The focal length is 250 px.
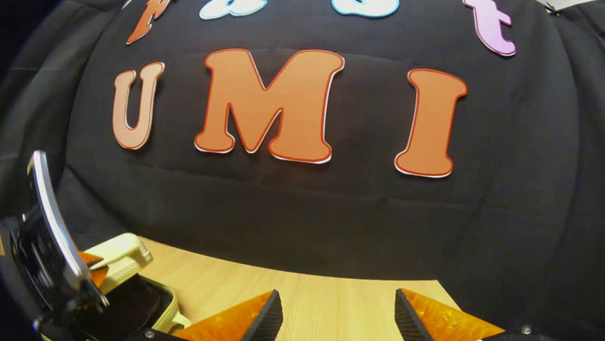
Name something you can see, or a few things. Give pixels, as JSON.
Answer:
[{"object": "suitcase", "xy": [125, 286]}]

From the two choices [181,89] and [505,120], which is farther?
[181,89]

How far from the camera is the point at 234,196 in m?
0.62

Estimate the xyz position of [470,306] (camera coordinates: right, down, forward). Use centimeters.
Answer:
(56.3, 52.8, 55.5)

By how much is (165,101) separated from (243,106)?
269mm

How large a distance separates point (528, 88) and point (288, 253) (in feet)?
2.95

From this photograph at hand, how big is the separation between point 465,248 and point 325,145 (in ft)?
1.73

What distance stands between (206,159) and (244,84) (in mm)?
240

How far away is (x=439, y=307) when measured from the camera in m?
0.10

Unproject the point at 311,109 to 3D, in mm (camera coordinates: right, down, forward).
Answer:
(18, -161, 550)

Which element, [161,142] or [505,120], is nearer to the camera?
[505,120]

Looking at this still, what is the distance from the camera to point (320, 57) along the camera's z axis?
52.8 cm

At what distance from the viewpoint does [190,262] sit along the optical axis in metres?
0.65

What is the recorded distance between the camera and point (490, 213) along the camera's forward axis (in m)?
0.52

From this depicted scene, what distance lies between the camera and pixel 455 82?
48.0 centimetres

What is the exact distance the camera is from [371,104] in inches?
20.80

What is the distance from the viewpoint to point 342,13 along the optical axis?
503mm

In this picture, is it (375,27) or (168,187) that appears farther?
(168,187)
